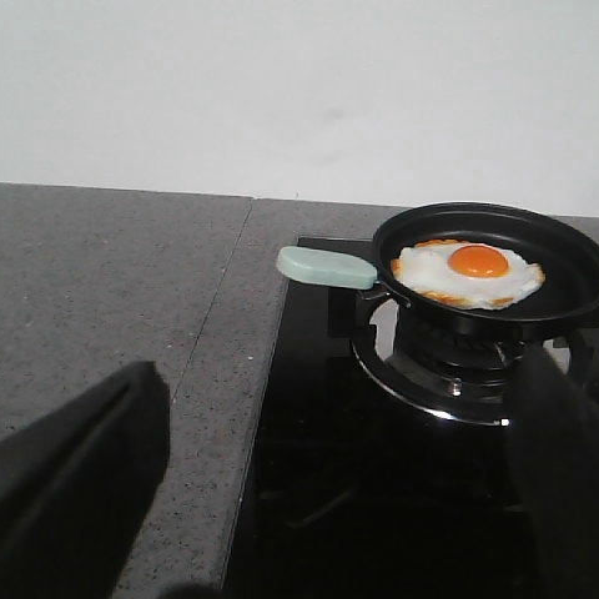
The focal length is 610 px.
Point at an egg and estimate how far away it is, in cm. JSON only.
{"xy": [466, 275], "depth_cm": 42.9}
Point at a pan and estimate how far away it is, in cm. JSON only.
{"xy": [573, 267], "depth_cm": 44.6}
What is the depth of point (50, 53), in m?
0.63
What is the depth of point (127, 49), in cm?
62.7
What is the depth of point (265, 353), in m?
0.46
